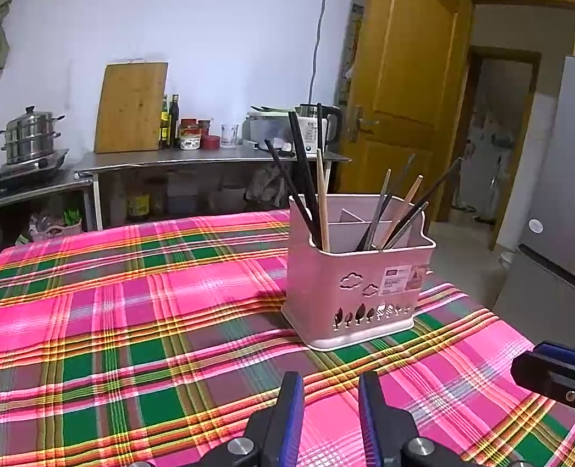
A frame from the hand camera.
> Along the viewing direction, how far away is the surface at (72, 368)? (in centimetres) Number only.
27.2
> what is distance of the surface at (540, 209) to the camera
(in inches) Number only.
37.5
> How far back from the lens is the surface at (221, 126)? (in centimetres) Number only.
160.8
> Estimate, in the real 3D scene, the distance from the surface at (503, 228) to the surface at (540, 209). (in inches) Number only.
82.9
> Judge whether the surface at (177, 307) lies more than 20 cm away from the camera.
yep
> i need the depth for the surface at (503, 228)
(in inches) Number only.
107.3
